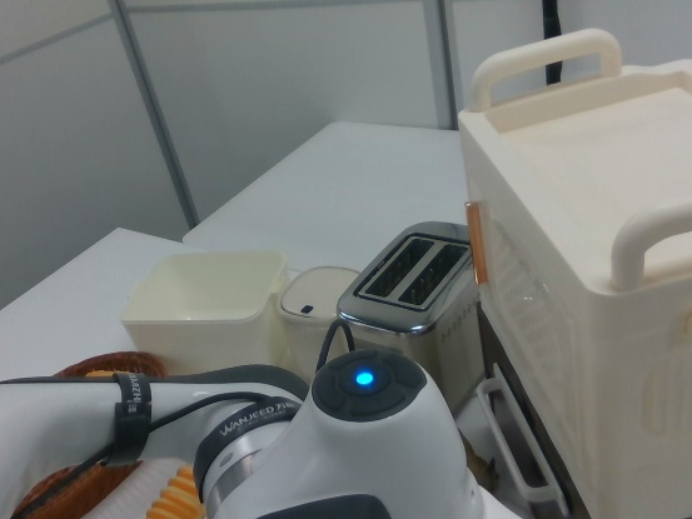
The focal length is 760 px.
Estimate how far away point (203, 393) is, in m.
0.548
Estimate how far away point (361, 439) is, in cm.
44.5
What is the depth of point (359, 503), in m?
0.459
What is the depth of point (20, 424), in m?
0.449
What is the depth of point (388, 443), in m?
0.447
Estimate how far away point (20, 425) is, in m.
0.448
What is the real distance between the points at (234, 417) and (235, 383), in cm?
3.4
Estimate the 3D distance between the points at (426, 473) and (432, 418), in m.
0.035
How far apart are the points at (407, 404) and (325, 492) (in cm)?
7.3
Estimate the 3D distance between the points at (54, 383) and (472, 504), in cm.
29.1
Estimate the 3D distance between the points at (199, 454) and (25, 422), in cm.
13.0
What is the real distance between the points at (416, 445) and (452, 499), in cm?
6.0
